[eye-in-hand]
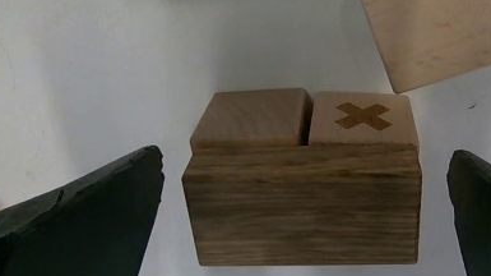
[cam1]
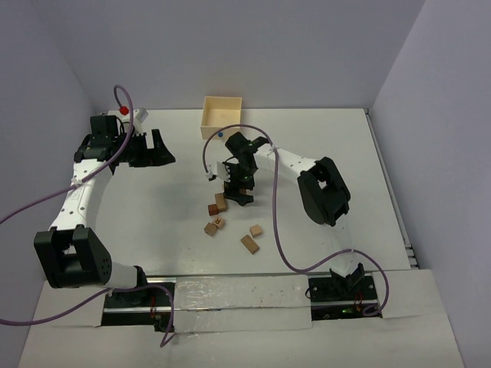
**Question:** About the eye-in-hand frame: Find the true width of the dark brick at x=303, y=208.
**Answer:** Roughly 32 millimeters.

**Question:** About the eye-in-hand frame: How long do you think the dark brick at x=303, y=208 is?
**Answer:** Roughly 59 millimeters.

